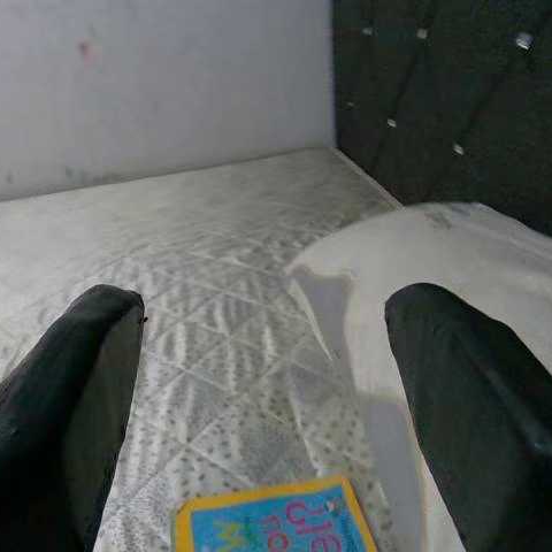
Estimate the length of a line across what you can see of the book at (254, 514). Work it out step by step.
Actual size ≈ 19.2 cm
Endpoints: (176, 514), (362, 514)
Apparent size = 362 − 176 = 186 px
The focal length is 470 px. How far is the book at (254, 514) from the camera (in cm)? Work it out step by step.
Distance = focal length × actual size ÷ apparent size = 470 × 19.2 ÷ 186 = 48.5 cm
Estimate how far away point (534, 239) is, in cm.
54.5
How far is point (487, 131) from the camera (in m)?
0.702
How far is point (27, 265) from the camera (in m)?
1.049
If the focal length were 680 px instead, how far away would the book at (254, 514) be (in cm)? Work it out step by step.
Distance = focal length × actual size ÷ apparent size = 680 × 19.2 ÷ 186 = 70.2 cm
